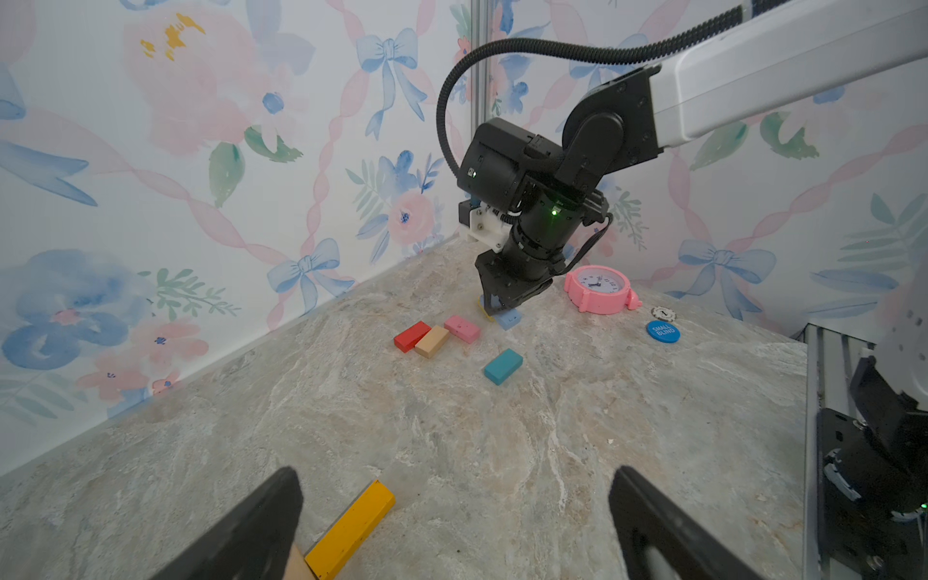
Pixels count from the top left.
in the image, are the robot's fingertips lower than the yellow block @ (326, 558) no
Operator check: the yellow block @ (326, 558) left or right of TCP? left
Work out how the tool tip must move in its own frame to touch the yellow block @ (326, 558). 124 millimeters left, 258 millimeters down and 106 millimeters forward
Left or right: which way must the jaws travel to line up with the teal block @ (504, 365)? right
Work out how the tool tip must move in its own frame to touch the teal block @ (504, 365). 70 millimeters right, 224 millimeters down and 333 millimeters forward
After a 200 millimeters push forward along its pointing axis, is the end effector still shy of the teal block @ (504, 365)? yes
